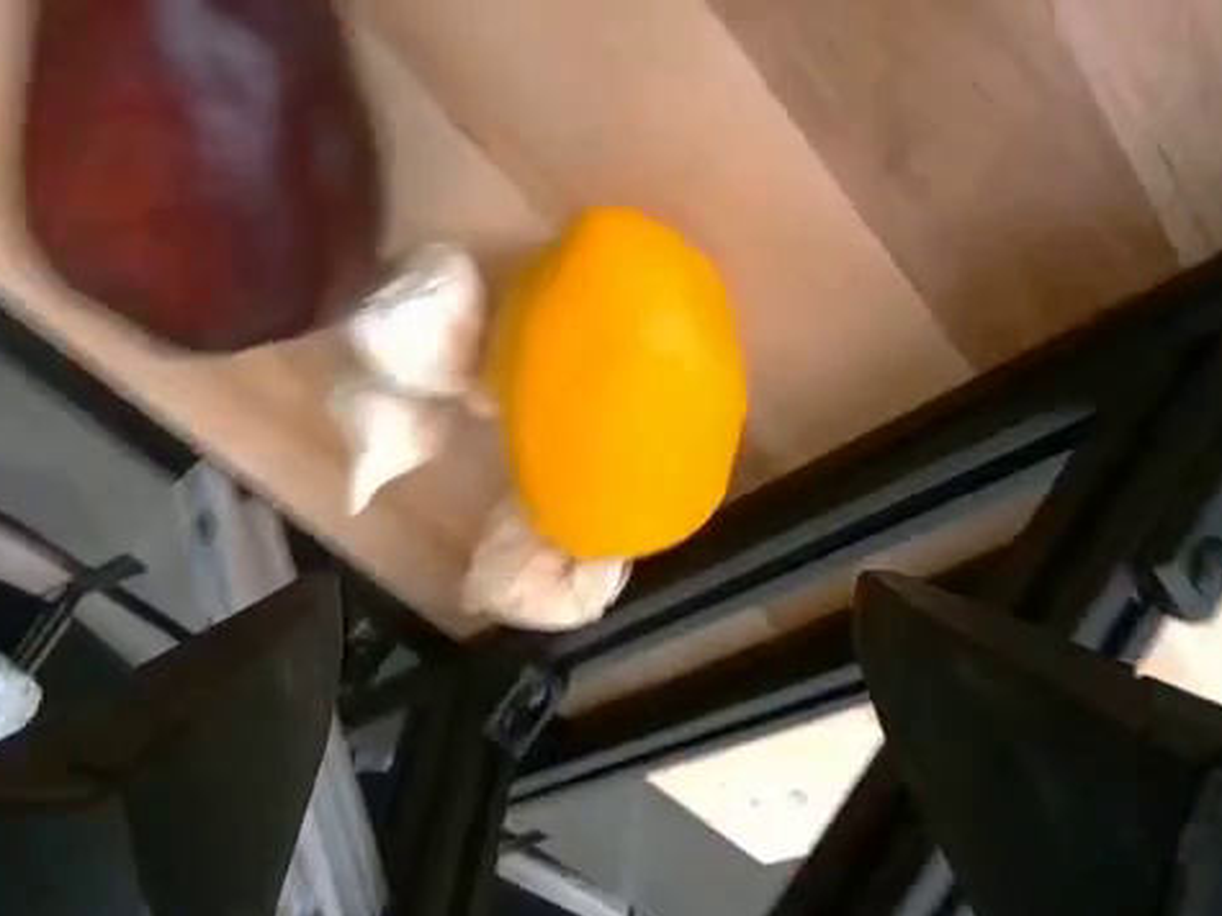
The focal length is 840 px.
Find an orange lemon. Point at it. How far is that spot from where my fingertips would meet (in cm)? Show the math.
Where the fingertips would meet: at (621, 608), depth ≈ 10.9 cm
Orange lemon: at (626, 382), depth ≈ 16.4 cm
Forward = object depth − fingertip depth = 16.4 − 10.9 = 5.5 cm
Right of the fingertips ≈ 0.6 cm
Down from the fingertips ≈ -3.5 cm
Straight-line distance = √(forward² + right² + down²) = √(5.5² + 0.6² + (-3.5)²) = 6.5 cm
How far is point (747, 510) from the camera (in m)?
0.229
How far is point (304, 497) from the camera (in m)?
0.257
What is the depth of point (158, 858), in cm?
6.4
